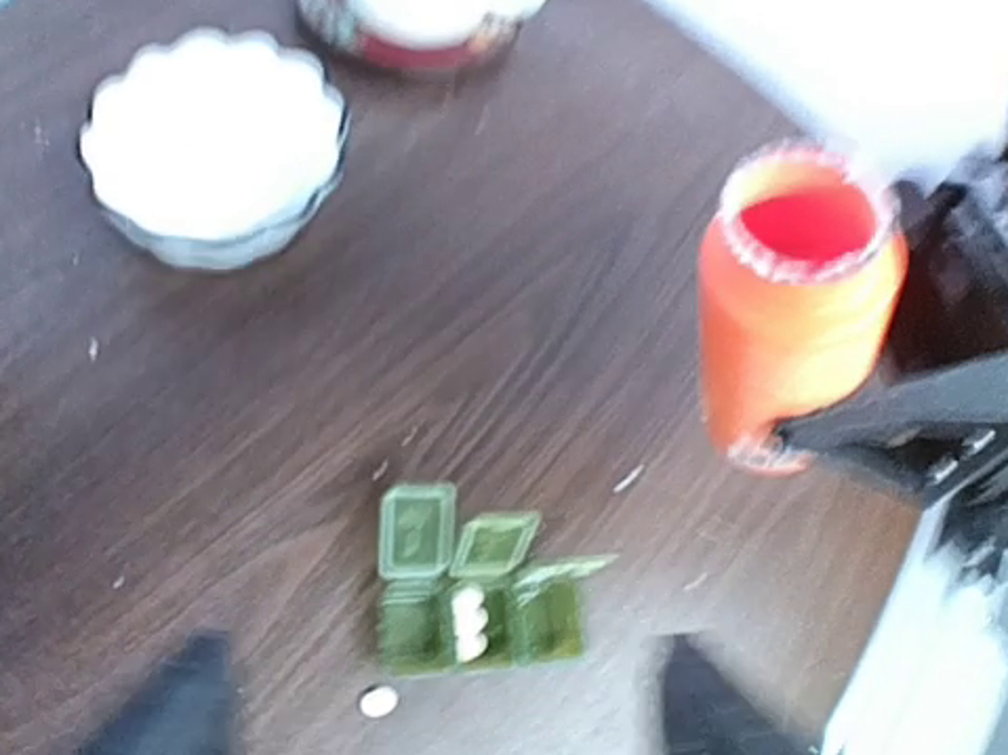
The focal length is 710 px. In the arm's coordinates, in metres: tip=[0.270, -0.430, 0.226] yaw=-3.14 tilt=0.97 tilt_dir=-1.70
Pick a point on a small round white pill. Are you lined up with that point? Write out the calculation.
Small round white pill: at (381, 697)
Going straight down, the gripper lands at: (345, 679)
Gap right in the image ≈ 0.016 m
Gap up in the image ≈ -0.007 m
Image right, in the arm's axes = (cos(yaw), sin(yaw)) = (cos(-3.14), sin(-3.14)) = (-1.000, -0.002)
Image up, in the arm's axes = (-sin(yaw), cos(yaw)) = (0.002, -1.000)
Move = gap right × image right + gap up × image up = 0.016 × (-1.000, -0.002) + (-0.007) × (0.002, -1.000) = (-0.016, 0.007) m
Goal = tip + move = (0.270, -0.430) + (-0.016, 0.007) = (0.254, -0.423) m
Distance to move = √((-0.016)² + 0.007²) = 0.017 m
Lined up (within 0.02 m)? 0.017 < 0.02, so yes
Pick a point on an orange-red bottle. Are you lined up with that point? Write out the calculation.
Orange-red bottle: at (773, 358)
Going straight down, the gripper lands at: (345, 679)
Gap right in the image ≈ 0.086 m
Gap up in the image ≈ 0.070 m
Image right, in the arm's axes = (cos(yaw), sin(yaw)) = (cos(-3.14), sin(-3.14)) = (-1.000, -0.002)
Image up, in the arm's axes = (-sin(yaw), cos(yaw)) = (0.002, -1.000)
Move = gap right × image right + gap up × image up = 0.086 × (-1.000, -0.002) + 0.070 × (0.002, -1.000) = (-0.086, -0.070) m
Goal = tip + move = (0.270, -0.430) + (-0.086, -0.070) = (0.184, -0.500) m
Distance to move = √((-0.086)² + (-0.070)²) = 0.111 m
Lined up (within 0.02 m)? 0.111 ≥ 0.02, so no
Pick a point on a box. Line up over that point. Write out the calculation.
Box: at (535, 623)
Going straight down, the gripper lands at: (345, 679)
Gap right in the image ≈ 0.082 m
Gap up in the image ≈ 0.027 m
Image right, in the arm's axes = (cos(yaw), sin(yaw)) = (cos(-3.14), sin(-3.14)) = (-1.000, -0.002)
Image up, in the arm's axes = (-sin(yaw), cos(yaw)) = (0.002, -1.000)
Move = gap right × image right + gap up × image up = 0.082 × (-1.000, -0.002) + 0.027 × (0.002, -1.000) = (-0.082, -0.027) m
Goal = tip + move = (0.270, -0.430) + (-0.082, -0.027) = (0.188, -0.457) m
Distance to move = √((-0.082)² + (-0.027)²) = 0.086 m
Lined up before the move (within 0.02 m)? 0.086 ≥ 0.02, so no
